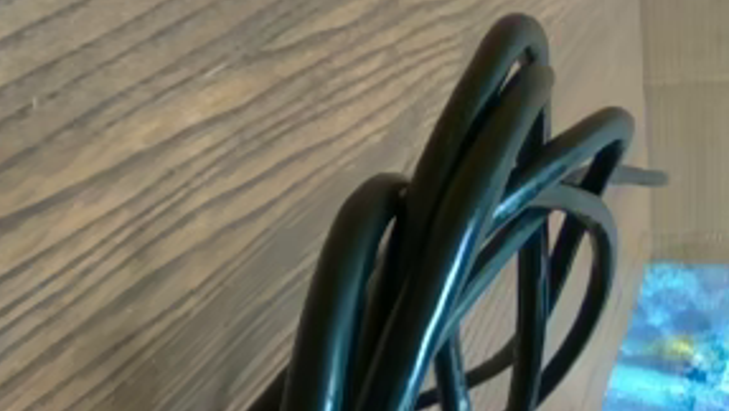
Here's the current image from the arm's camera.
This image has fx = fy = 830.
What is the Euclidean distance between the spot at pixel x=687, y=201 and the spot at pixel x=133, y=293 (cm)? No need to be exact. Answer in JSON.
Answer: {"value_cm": 85}
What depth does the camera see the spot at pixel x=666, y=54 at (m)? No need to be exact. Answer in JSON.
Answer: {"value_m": 0.89}
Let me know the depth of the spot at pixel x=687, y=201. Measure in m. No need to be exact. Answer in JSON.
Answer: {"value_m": 0.95}
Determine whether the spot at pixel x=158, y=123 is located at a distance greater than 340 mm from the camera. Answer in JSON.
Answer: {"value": false}
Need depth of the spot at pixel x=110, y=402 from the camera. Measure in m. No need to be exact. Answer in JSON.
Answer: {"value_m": 0.20}
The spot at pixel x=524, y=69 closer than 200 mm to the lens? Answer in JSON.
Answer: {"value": true}
